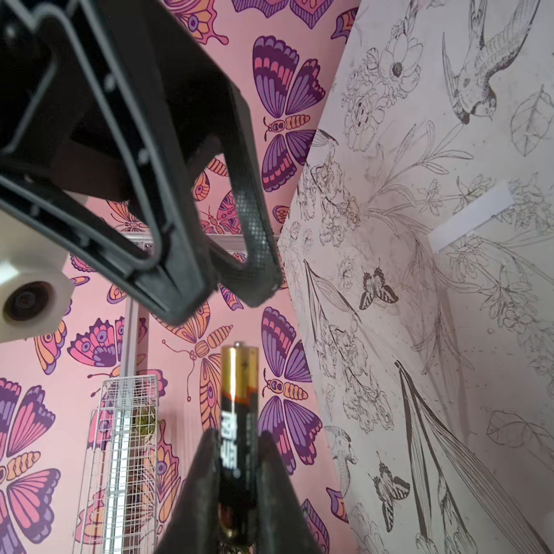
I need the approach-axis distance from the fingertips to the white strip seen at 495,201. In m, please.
About 0.222 m.

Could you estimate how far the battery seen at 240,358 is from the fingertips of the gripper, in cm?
About 3.7 cm.

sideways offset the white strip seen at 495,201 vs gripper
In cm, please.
Right 23.9 cm.

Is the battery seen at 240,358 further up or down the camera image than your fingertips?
Up.

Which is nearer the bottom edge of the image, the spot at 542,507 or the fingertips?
The spot at 542,507.

